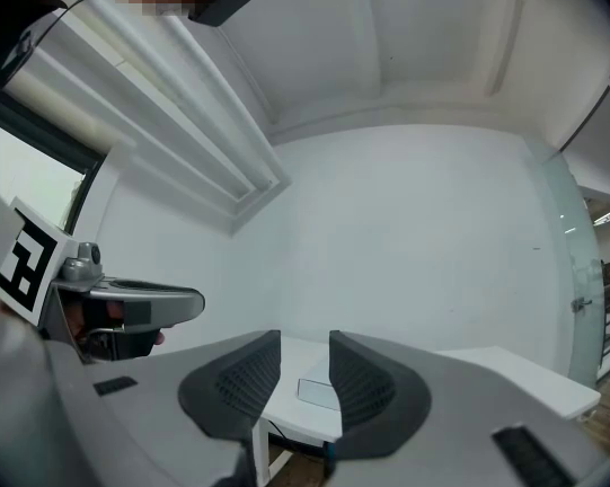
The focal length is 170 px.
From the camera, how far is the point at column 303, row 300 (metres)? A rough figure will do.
Its depth is about 0.99 m.
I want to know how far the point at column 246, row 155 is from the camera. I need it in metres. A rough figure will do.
The depth is 1.06 m.
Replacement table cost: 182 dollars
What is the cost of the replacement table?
182 dollars
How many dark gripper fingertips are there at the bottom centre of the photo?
There are two dark fingertips.
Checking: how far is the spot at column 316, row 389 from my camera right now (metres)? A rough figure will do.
The depth is 0.32 m.
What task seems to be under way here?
Someone seems to be holding grippers near a white table, perhaps to pick up the pale box on it.
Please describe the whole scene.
A wide-angle view shows a mostly white room with a plain wall, pipes along the upper left and a white table below. A gripper with two dark, textured fingertips reaches in from the bottom, with a pale box seen between and behind them. On the left, a hand holds another grey device beside a black and white square marker, and there is a glass panel on the right.
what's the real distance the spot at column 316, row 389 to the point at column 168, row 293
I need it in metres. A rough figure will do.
0.38 m or so.
